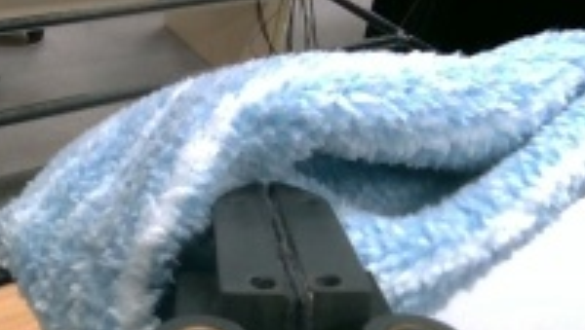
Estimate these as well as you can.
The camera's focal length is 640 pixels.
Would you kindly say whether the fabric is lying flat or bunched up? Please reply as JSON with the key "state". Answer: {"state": "bunched up"}
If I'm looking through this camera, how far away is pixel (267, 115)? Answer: The depth is 12.4 cm.
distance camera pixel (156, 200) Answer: It's about 9.9 cm away.
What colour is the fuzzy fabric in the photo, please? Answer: The fuzzy fabric is light blue.
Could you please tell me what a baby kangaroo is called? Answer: A baby kangaroo is called a joey.
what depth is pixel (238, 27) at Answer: It's about 187.6 cm away.
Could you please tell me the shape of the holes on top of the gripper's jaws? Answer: Small and round
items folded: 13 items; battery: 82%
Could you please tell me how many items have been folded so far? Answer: So far, 13 items have been folded.
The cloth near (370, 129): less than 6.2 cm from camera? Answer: no
